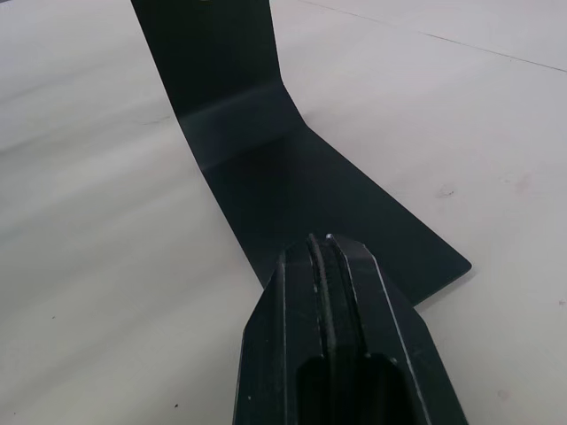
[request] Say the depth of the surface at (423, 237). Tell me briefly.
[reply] In this image, the depth of the surface at (423, 237) is roughly 108 millimeters.
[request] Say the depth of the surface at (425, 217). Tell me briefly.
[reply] In this image, the depth of the surface at (425, 217) is roughly 115 millimeters.
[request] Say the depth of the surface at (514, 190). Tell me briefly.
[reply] In this image, the depth of the surface at (514, 190) is roughly 120 millimeters.
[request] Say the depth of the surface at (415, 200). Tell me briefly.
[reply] In this image, the depth of the surface at (415, 200) is roughly 121 millimeters.
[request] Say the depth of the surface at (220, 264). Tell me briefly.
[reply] In this image, the depth of the surface at (220, 264) is roughly 113 millimeters.
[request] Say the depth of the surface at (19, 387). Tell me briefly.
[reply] In this image, the depth of the surface at (19, 387) is roughly 93 millimeters.
